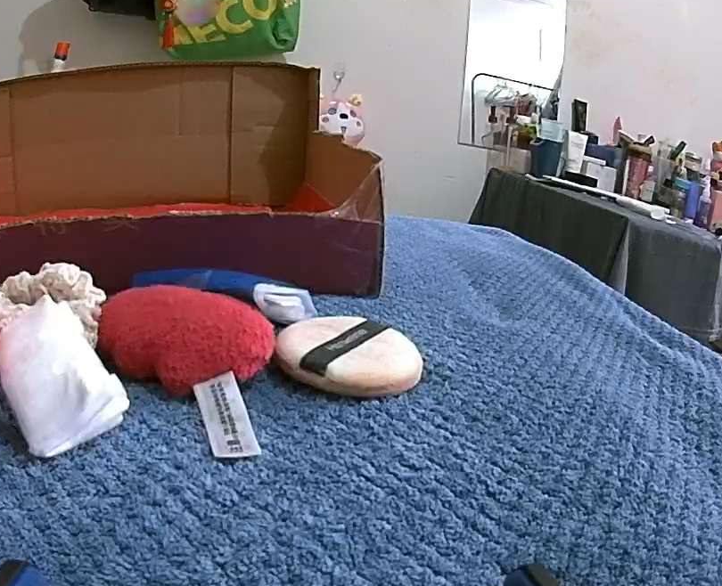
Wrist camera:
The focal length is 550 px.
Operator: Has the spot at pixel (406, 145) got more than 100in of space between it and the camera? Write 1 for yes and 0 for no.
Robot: 0
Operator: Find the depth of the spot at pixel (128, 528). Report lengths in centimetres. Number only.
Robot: 10
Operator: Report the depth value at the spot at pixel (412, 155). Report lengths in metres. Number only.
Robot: 1.43
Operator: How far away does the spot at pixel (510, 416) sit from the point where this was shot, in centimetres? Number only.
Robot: 17
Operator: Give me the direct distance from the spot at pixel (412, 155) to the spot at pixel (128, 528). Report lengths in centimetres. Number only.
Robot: 140
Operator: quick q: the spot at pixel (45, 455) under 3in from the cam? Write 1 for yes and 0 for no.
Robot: 0
